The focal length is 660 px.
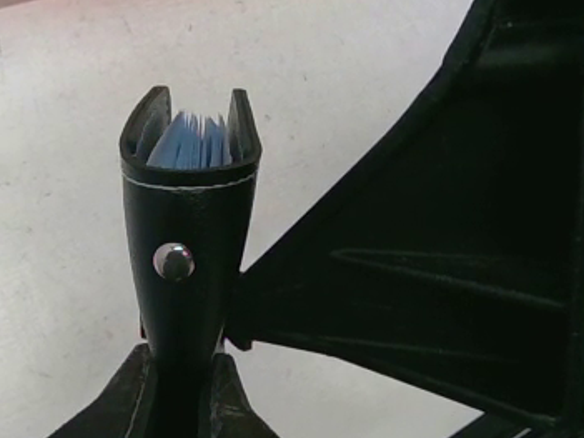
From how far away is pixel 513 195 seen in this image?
0.384 ft

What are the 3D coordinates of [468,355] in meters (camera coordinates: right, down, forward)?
(0.034, 0.027, 0.131)

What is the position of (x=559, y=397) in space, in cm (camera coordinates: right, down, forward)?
(4.6, 3.1, 11.7)

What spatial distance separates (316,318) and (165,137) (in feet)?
0.169

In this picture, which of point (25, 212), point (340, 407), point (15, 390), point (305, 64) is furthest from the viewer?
point (305, 64)

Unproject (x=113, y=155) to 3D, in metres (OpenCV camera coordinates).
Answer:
(-0.090, -0.032, 0.326)

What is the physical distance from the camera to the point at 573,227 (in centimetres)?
10.5

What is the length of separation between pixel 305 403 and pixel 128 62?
200 millimetres

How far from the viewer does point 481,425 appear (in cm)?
38.7

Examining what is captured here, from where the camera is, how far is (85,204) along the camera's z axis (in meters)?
0.312

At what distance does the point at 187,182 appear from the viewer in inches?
4.08

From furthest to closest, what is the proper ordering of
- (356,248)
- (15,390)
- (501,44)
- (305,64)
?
(305,64), (15,390), (356,248), (501,44)

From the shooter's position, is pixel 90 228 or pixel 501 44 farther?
pixel 90 228

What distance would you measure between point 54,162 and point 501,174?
246mm

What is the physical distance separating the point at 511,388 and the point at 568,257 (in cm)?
2.6

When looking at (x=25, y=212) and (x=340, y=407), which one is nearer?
(x=25, y=212)

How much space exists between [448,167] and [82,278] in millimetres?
223

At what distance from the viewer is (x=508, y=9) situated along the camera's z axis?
103mm

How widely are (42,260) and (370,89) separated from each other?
223 mm

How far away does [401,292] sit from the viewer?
133 millimetres

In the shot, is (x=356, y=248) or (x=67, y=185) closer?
(x=356, y=248)

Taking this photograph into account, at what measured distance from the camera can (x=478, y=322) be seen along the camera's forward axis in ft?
0.421

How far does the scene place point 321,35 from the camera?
1.340ft
